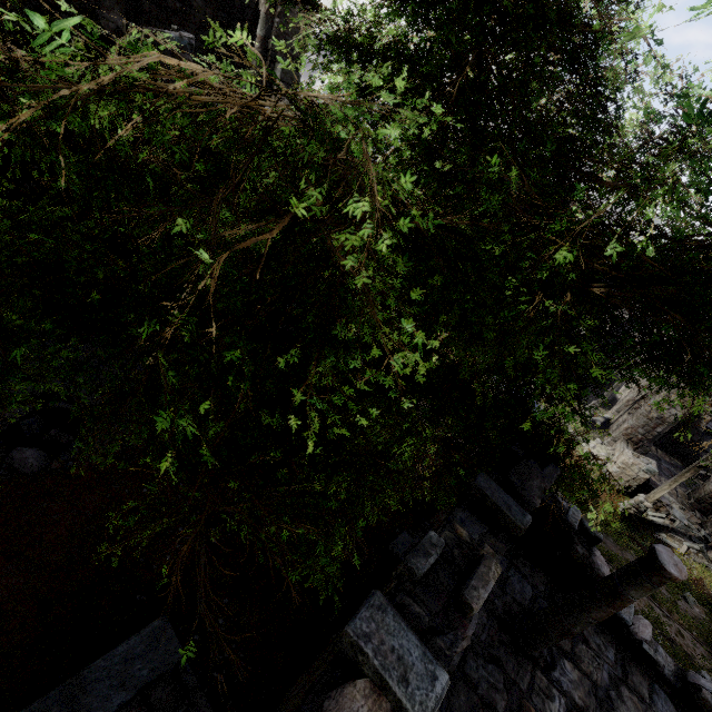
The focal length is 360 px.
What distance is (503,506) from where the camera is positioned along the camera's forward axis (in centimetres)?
450

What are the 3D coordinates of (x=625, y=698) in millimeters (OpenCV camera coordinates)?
(6199, 7860, 8180)

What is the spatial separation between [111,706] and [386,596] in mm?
5126

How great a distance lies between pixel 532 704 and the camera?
7.31 m

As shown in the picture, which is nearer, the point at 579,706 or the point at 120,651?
the point at 120,651

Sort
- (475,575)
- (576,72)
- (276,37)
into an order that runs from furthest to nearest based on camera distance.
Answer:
(276,37)
(576,72)
(475,575)

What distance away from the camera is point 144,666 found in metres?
5.57

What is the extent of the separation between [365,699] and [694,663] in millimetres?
16772

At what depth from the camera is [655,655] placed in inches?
352

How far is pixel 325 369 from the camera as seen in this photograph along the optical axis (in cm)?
237

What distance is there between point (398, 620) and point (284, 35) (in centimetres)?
1791

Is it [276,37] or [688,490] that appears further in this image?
[688,490]

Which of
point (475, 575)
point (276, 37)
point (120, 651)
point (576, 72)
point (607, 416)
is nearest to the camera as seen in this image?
point (475, 575)

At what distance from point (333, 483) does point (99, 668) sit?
4983 millimetres

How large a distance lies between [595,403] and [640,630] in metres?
19.4

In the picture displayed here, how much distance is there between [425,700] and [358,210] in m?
3.27

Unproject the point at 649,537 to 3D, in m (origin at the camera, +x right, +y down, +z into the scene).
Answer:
(13.54, 8.40, 16.44)

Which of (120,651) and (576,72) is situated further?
(120,651)

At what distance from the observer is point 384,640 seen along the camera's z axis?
2.74m

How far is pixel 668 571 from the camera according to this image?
6.05 m

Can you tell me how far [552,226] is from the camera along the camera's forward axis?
2.59m

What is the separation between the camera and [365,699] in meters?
2.47

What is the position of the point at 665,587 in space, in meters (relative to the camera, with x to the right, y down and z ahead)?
(12.39, 9.27, 14.23)
